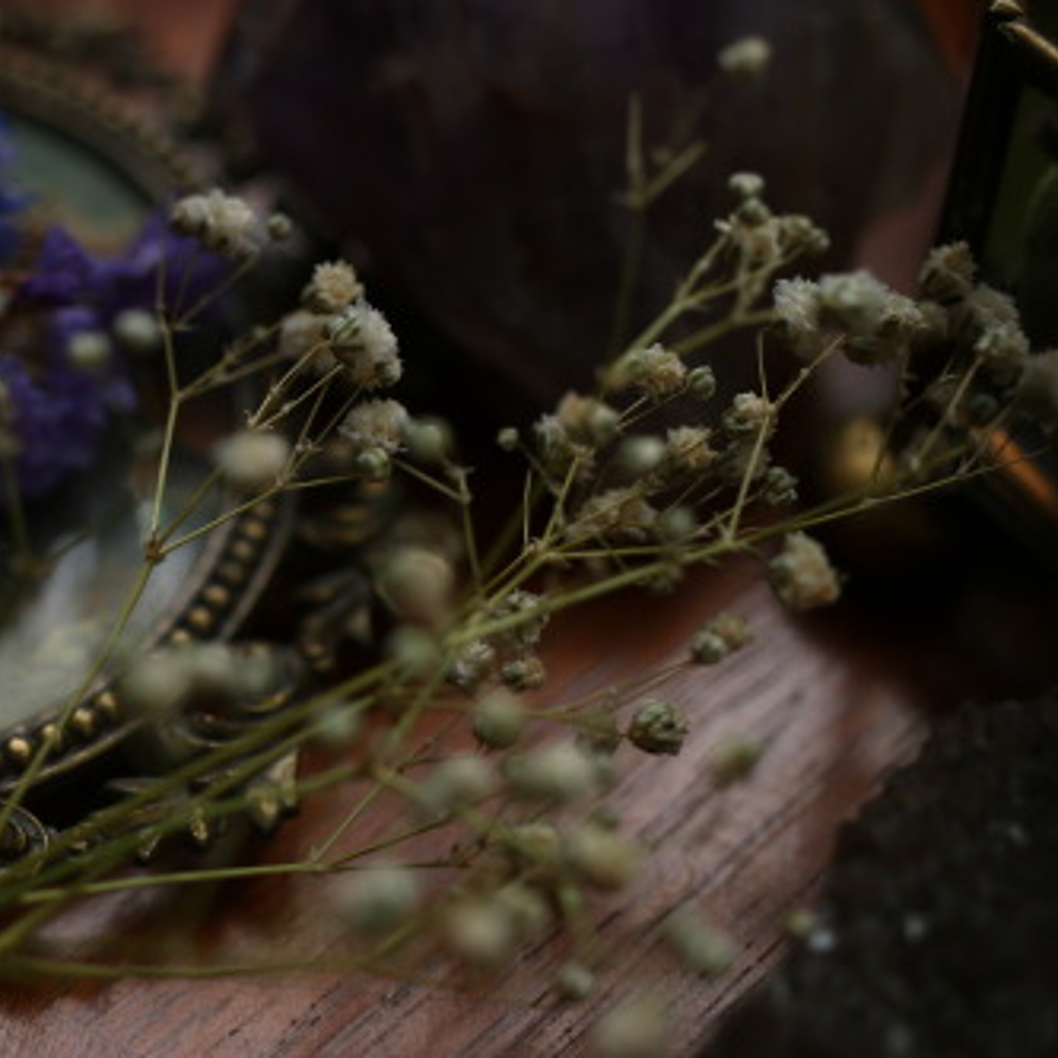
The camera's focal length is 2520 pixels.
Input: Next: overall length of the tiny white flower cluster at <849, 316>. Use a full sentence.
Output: Physically, the tiny white flower cluster at <849, 316> is about 1 cm in length.
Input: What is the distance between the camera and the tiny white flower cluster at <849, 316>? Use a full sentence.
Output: The tiny white flower cluster at <849, 316> sits 18 cm from the camera.
